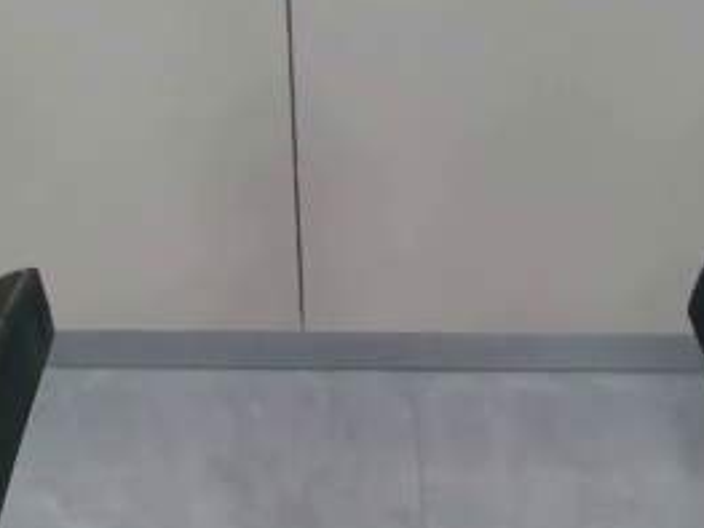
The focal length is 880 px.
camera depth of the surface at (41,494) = 861 mm
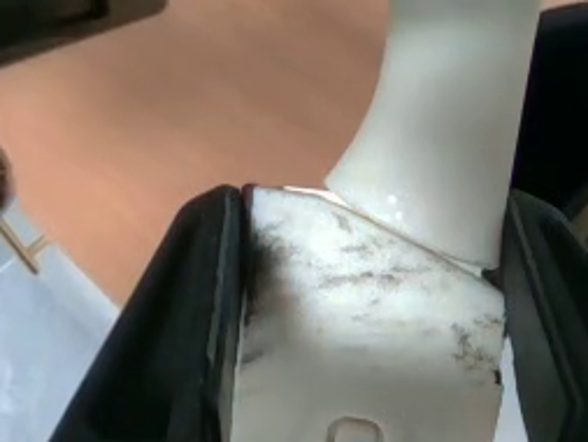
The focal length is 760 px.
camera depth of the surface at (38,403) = 1276 mm
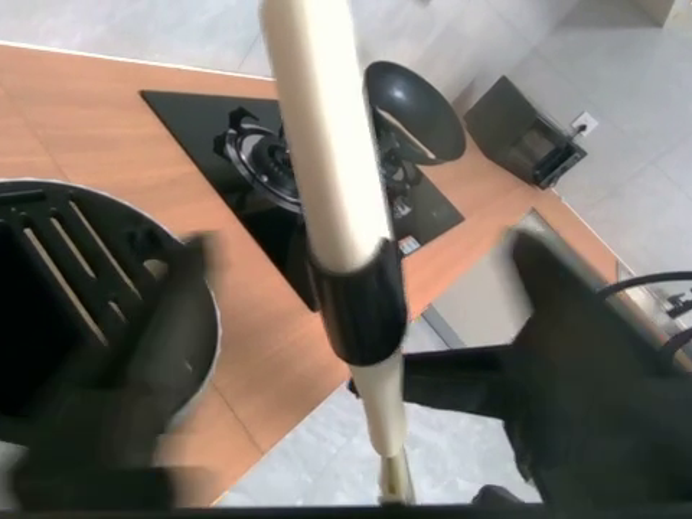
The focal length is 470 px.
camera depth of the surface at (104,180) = 509 mm
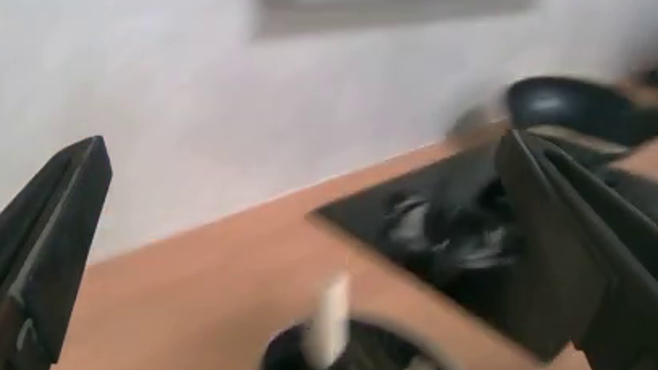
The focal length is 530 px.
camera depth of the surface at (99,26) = 595 mm
